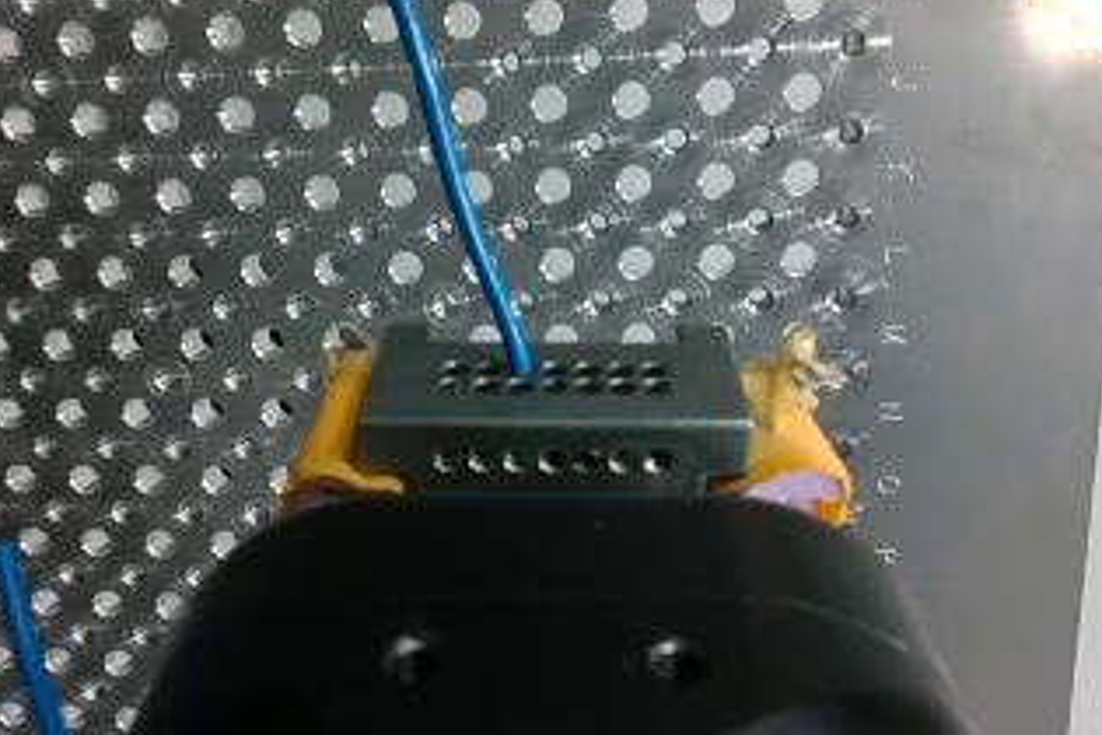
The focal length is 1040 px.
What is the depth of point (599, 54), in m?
0.252
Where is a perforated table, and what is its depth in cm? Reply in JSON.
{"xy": [75, 159], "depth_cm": 27.8}
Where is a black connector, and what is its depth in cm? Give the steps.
Position in the image: (544, 397)
Edges: (362, 408), (750, 413)
Apparent size = sqrt((750 - 362)**2 + (413 - 408)**2) = 388 px
True size ~ 4.6 cm
Distance from the camera = focal length * true size / apparent size = 1040 * 4.6 / 388 = 12.3 cm
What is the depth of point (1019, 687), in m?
0.282
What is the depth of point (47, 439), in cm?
30.5
